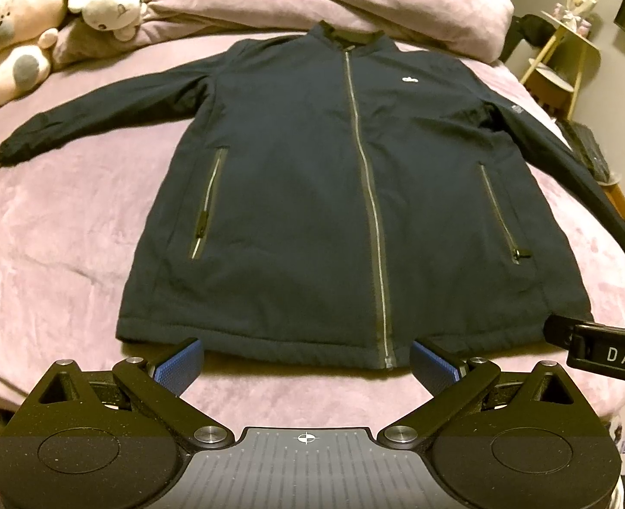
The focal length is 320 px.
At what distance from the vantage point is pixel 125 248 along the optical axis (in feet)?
0.974

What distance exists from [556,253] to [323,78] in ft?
1.489

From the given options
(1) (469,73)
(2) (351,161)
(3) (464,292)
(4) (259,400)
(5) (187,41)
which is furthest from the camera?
(5) (187,41)

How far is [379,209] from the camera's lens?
13.57 inches

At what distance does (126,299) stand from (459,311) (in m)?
0.313

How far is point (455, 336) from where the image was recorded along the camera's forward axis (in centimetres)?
27.3

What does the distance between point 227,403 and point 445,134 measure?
0.458 m

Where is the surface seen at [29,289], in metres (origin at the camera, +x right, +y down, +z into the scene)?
(-0.316, 0.036, 0.254)

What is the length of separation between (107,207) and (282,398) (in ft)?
0.959

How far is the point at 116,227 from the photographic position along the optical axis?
0.310 m

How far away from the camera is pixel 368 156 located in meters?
0.390

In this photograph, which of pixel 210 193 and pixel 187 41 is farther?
pixel 187 41

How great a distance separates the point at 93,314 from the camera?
25.6cm

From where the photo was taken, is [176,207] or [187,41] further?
[187,41]

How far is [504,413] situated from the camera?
6.0 cm

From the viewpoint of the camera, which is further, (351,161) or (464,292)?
(351,161)

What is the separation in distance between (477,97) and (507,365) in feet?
1.490

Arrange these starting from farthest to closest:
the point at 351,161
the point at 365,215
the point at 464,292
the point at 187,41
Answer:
the point at 187,41 → the point at 351,161 → the point at 365,215 → the point at 464,292

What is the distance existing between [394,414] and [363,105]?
423 mm

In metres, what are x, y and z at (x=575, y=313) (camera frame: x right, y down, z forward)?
(0.317, 0.067, 0.285)

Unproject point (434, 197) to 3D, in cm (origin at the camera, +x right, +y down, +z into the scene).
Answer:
(14.7, -6.8, 36.3)

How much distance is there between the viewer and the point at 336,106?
44.9 cm

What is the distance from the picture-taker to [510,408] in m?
0.062
